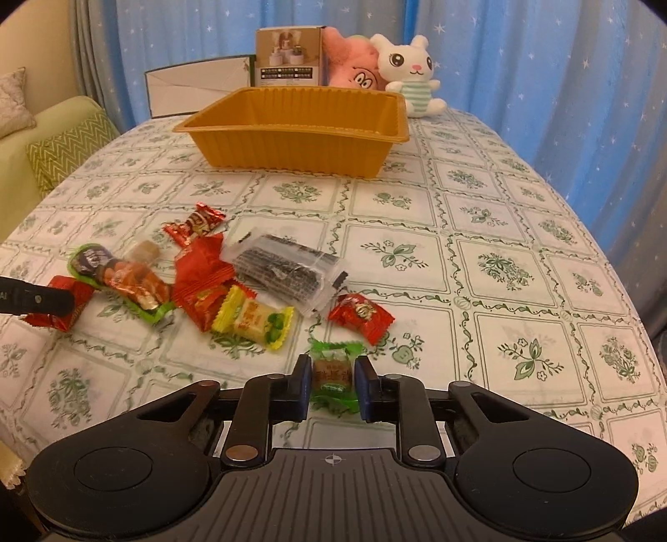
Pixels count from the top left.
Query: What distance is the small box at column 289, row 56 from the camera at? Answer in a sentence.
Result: The camera sees the small box at column 289, row 56 at a depth of 499 millimeters.
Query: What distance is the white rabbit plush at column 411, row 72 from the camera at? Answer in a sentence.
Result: The camera sees the white rabbit plush at column 411, row 72 at a depth of 479 millimeters.
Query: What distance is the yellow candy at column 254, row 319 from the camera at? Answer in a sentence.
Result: The camera sees the yellow candy at column 254, row 319 at a depth of 185 millimeters.
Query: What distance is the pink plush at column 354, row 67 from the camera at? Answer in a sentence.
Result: The camera sees the pink plush at column 354, row 67 at a depth of 516 millimeters.
